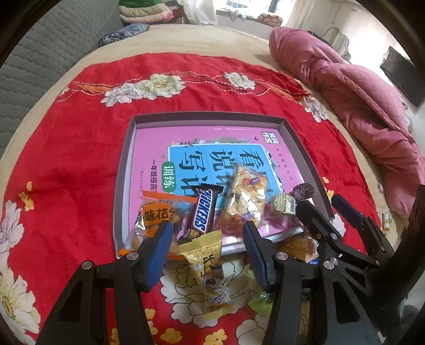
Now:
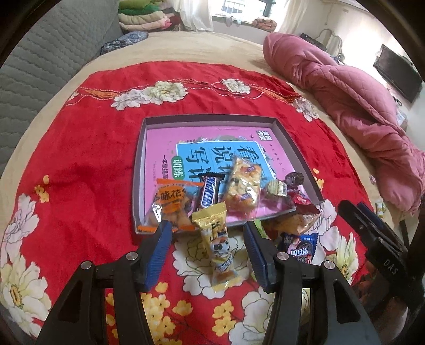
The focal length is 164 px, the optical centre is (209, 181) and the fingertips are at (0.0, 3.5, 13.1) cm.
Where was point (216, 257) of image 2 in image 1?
[209, 291]
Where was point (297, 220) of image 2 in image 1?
[304, 244]
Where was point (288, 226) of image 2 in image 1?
[294, 250]
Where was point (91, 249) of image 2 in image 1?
[72, 267]
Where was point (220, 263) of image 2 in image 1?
[213, 297]
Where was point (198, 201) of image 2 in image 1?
[190, 219]
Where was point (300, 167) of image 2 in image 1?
[309, 177]
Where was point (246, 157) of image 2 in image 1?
[250, 164]
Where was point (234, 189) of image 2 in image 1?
[233, 207]
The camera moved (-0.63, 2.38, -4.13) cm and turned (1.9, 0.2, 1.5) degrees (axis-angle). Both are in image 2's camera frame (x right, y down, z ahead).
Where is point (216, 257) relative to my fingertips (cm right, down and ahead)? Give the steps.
Match in image 1: (209, 291)
Lens distortion: too large to triangulate
Depth ~ 16.7 cm
Right of the camera ~ 0.8 cm
Down from the camera ~ 8.3 cm
Offset = (right, down, depth) - fingertips = (0.8, 8.3, 16.7) - (0.0, 3.5, 13.1) = (0.8, 4.8, 3.6) cm
Between the fingers? no
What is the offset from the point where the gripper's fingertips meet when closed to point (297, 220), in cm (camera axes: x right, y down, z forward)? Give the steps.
Match in image 1: (304, 244)
Lens distortion: too large to triangulate
Depth ~ 19.5 cm
Right of the camera ~ 11.9 cm
Down from the camera ~ 5.2 cm
Offset = (right, down, depth) - fingertips = (11.9, 5.2, 19.5) - (0.0, 3.5, 13.1) = (11.9, 1.7, 6.4) cm
Between the fingers? no
